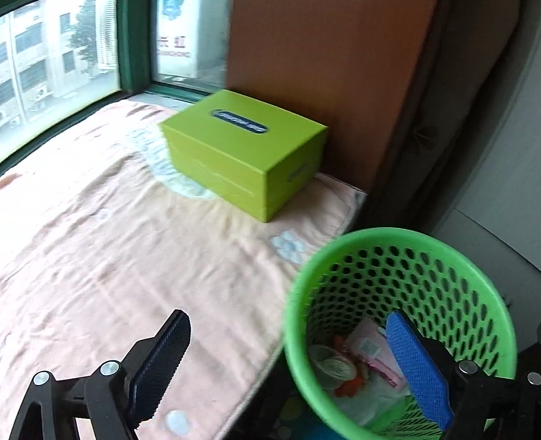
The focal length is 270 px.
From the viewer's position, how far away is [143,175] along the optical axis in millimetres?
414

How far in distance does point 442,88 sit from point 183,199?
60.1cm

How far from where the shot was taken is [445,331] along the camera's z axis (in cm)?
30.9

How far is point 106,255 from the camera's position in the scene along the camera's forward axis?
30.0cm

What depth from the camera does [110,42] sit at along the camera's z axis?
1.850ft

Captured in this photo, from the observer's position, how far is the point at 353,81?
0.327 meters

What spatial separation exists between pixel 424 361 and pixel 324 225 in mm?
292

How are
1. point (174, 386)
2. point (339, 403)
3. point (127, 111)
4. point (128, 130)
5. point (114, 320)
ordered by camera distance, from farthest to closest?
point (127, 111) > point (128, 130) > point (339, 403) > point (114, 320) > point (174, 386)

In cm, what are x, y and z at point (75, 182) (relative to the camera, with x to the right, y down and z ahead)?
(-35.5, -7.4, 39.6)

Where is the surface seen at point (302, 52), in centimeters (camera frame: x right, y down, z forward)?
(4.2, -24.3, 33.7)

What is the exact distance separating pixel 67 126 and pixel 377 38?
748 mm

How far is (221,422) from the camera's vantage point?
18.7cm

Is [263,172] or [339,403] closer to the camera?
[263,172]

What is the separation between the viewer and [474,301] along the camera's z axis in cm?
26.3

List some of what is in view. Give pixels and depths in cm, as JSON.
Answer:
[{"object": "lime green box", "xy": [243, 152], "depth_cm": 31.5}, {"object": "green perforated waste basket", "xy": [401, 244], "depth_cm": 32.2}, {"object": "bed", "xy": [67, 248], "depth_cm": 30.0}, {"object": "brown wooden panel", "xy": [322, 28], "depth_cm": 29.9}]

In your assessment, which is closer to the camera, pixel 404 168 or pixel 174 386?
pixel 174 386

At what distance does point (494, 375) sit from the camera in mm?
183

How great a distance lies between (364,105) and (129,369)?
0.385 m
